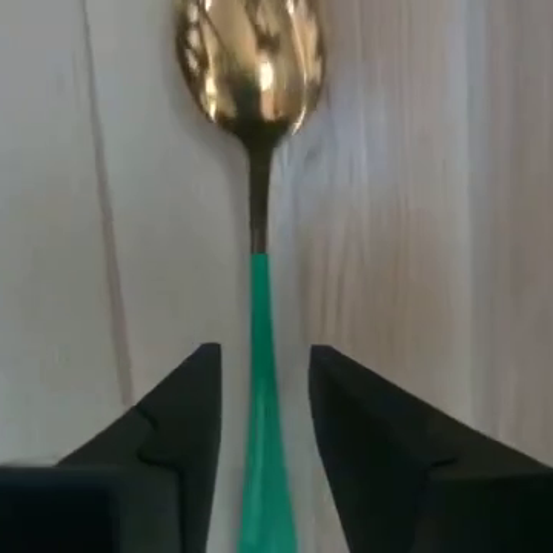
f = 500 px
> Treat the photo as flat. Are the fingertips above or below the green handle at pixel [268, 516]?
above
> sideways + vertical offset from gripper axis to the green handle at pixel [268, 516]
right: 0.3 centimeters, then down: 5.1 centimeters
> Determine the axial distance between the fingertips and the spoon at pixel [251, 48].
2.6 centimeters
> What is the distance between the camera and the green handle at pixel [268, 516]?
13.4 centimeters
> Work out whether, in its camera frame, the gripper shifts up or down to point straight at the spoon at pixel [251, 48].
up
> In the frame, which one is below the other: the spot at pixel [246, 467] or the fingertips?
the spot at pixel [246, 467]
